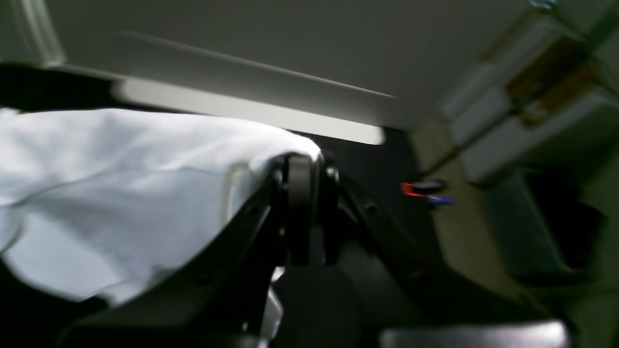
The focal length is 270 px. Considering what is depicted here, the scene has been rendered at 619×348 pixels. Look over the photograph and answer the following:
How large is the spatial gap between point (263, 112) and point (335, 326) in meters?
0.44

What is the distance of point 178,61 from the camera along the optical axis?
500mm

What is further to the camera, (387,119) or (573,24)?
(573,24)

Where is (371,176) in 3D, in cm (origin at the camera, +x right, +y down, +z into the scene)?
(13.7, 0.5, 59.9)

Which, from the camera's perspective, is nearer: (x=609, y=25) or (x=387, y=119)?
(x=387, y=119)

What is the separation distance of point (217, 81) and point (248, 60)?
82 millimetres

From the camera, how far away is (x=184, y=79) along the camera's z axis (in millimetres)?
534

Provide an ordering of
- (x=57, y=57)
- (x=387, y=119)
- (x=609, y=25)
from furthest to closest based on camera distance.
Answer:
(x=609, y=25) → (x=387, y=119) → (x=57, y=57)

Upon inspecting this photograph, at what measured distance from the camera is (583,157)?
144.8 cm

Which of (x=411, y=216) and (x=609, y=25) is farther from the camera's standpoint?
(x=609, y=25)

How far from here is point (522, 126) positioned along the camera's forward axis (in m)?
1.52

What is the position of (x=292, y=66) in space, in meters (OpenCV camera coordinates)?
(-0.036, -0.216, 0.530)

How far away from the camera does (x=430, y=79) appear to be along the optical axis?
0.58 meters

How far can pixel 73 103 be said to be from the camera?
44.6cm

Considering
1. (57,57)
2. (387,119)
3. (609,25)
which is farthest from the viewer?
(609,25)

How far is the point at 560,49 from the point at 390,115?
1.41m

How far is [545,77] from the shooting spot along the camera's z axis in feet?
4.68

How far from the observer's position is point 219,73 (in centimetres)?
52.7

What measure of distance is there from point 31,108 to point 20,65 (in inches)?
3.83

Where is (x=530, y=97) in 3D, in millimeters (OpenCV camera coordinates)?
(1248, -437, 1487)

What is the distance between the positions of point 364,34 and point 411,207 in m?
0.37

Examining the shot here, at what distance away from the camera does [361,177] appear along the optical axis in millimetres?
588

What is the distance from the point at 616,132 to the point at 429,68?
4.740 feet
